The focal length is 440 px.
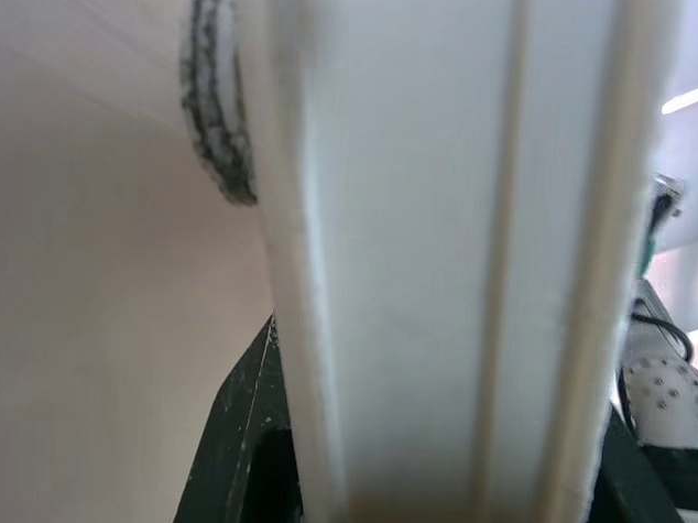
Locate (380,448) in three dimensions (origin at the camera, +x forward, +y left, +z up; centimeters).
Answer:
(6.0, -0.4, -2.6)

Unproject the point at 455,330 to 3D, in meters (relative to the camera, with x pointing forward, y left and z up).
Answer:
(0.057, -0.014, -0.009)

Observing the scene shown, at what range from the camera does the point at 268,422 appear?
63 mm

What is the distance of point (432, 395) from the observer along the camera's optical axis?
0.192 feet

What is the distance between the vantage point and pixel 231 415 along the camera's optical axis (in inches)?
2.53

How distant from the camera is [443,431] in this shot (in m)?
0.060

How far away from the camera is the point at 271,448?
0.063m

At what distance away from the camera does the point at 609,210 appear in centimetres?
5.6

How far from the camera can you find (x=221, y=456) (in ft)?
0.198

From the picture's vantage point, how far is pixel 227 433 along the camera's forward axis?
62 millimetres

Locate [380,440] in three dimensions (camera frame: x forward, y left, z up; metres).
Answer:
(0.060, -0.004, -0.025)

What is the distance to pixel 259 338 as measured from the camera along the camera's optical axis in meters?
0.073

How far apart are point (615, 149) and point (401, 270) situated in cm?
3.1

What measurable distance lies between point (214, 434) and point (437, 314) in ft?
0.119

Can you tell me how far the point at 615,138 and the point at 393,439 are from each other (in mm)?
49

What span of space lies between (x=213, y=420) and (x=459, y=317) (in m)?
0.039
